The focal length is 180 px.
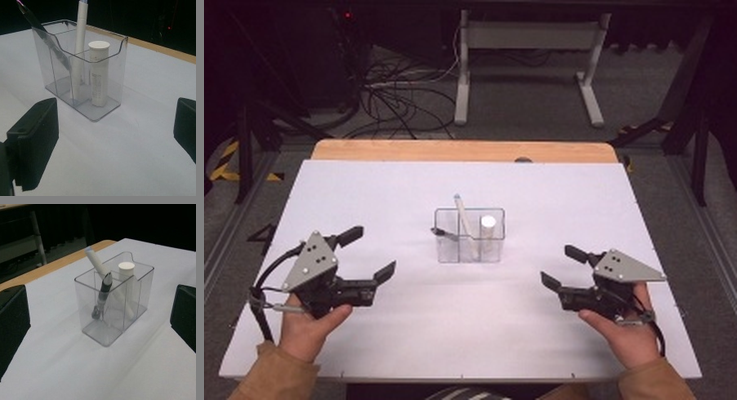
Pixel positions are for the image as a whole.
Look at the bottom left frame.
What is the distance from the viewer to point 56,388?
229 mm

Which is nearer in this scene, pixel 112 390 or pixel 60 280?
pixel 112 390

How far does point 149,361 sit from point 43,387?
5.89 inches

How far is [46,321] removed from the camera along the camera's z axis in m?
0.334

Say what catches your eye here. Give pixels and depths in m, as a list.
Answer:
- white pen [106, 279]: 0.198 m
- dark pen [102, 291]: 0.219 m
- short white tube [126, 272]: 0.297 m

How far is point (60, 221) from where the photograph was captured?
2521mm

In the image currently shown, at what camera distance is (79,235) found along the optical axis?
2891 mm

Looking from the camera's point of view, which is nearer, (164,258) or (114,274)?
(114,274)

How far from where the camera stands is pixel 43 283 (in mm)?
447

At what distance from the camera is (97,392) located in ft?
0.732

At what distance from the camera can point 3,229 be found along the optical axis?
6.311 ft

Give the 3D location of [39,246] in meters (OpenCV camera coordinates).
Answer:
(-0.619, -0.583, 1.838)

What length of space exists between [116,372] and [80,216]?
2899 millimetres

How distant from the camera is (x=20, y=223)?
6.755 ft

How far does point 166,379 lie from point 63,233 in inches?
107.74

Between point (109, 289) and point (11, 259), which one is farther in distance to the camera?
point (11, 259)

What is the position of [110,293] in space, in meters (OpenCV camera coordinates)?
(0.015, -0.011, 0.220)

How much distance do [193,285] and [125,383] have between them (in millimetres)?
286
